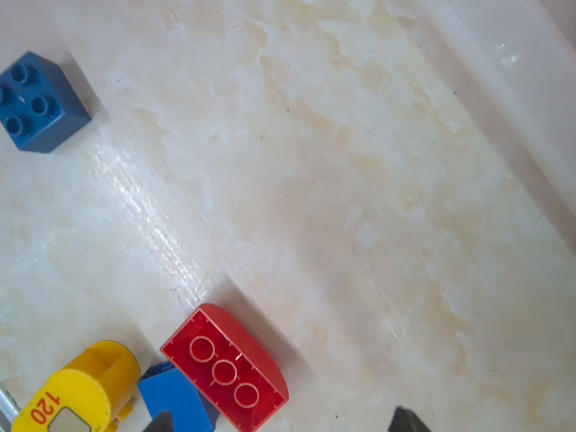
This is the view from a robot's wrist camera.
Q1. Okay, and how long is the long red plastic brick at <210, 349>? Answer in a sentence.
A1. The object referred to as the long red plastic brick at <210, 349> is roughly 64 mm long.

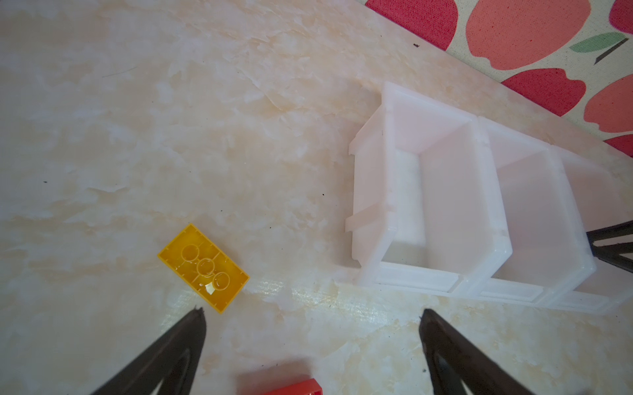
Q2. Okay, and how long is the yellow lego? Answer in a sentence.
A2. The object referred to as the yellow lego is roughly 64 mm long.

